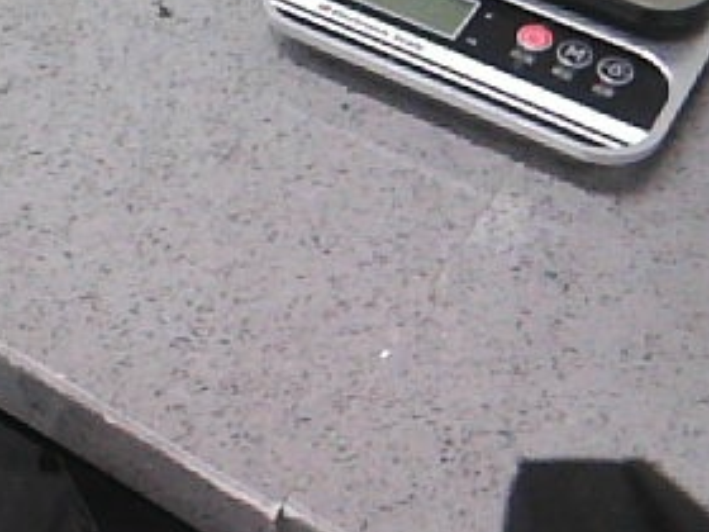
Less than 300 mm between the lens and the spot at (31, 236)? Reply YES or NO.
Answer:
NO
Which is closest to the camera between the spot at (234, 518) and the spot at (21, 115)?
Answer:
the spot at (234, 518)
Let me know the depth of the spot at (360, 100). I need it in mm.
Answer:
approx. 434 mm
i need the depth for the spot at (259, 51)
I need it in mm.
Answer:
approx. 444 mm
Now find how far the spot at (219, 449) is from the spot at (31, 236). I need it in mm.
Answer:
approx. 96 mm
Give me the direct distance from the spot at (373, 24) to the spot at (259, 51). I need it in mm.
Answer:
approx. 45 mm
